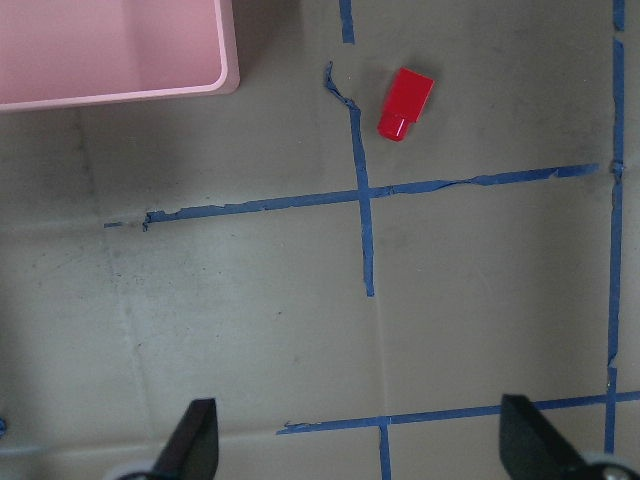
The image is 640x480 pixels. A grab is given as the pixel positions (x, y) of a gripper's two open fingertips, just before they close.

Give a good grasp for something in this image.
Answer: [[372, 96], [427, 120]]

